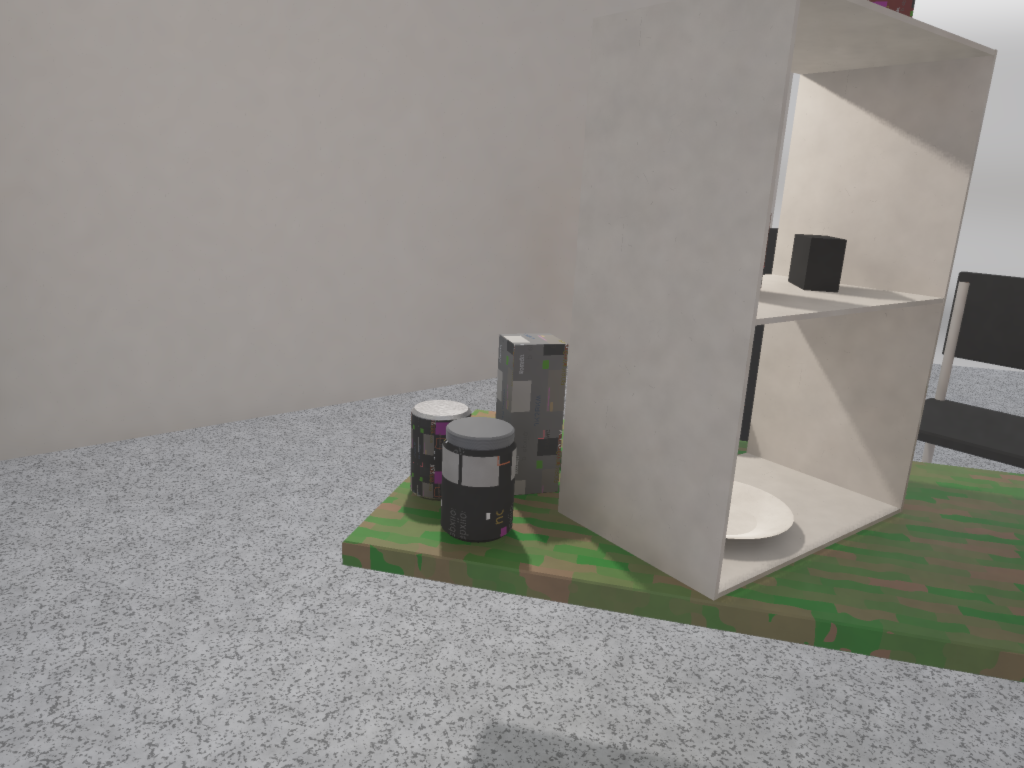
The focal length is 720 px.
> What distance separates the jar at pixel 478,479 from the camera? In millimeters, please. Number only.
765
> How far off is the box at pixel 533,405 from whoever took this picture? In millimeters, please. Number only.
891
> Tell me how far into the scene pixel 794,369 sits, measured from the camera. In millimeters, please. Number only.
1019
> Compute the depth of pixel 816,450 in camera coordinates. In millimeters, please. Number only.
1007
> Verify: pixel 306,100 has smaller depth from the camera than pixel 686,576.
no
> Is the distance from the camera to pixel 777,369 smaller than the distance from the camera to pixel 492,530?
no
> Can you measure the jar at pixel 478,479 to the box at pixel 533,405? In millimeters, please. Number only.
159
